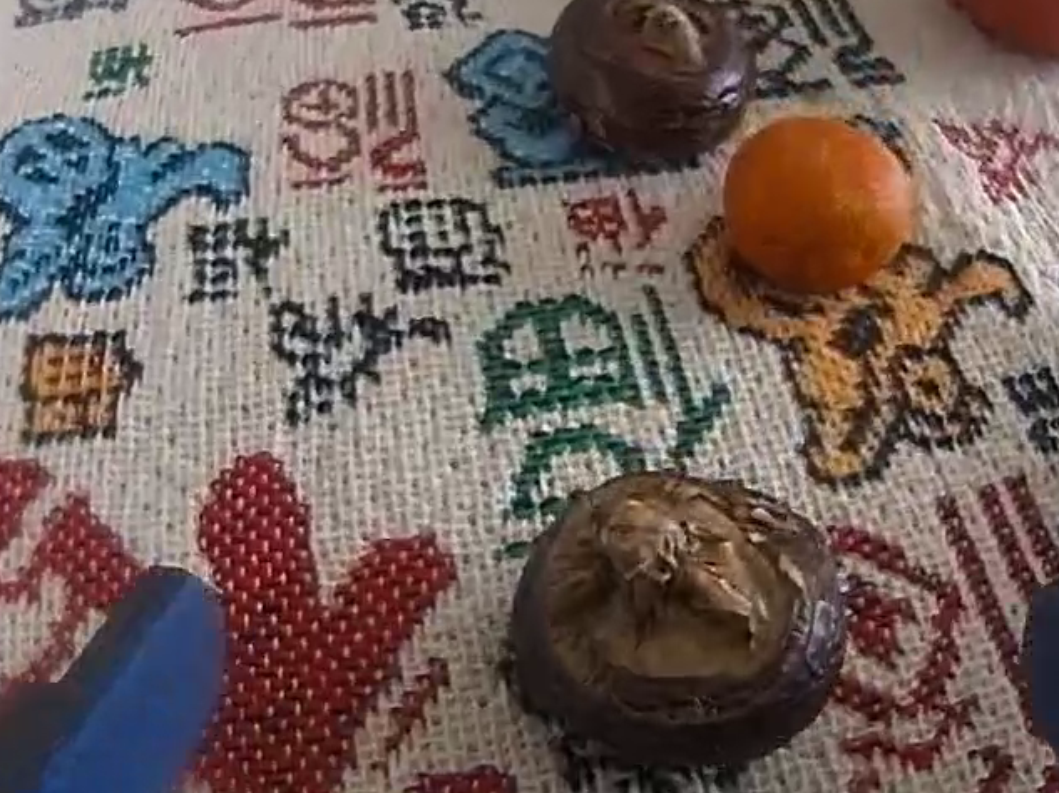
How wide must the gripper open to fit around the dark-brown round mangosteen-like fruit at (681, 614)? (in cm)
Just about 4.1 cm.
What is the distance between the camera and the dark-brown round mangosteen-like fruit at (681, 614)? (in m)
0.116 m from the camera.
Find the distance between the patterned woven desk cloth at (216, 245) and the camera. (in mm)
Maybe 181 mm.
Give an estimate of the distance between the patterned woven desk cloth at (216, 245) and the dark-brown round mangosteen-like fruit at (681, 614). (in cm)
I get 11.4 cm.
